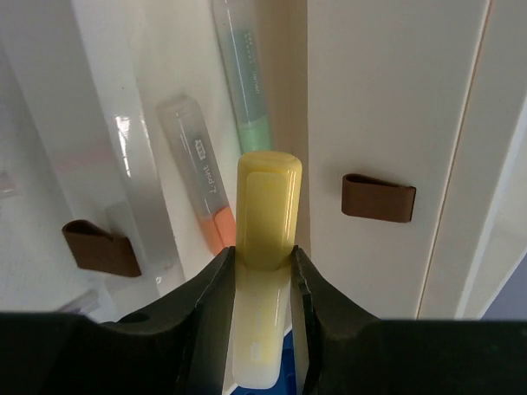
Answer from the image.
To come in line with the gripper, should the orange highlighter at (203, 191) be moved right or left in this photo?
right
Would the yellow highlighter at (268, 209) be too far for the gripper if its fingertips can move just 2 inches?
no
Relative to the yellow highlighter at (268, 209), is the orange highlighter at (203, 191) farther from or closer to the camera?
farther
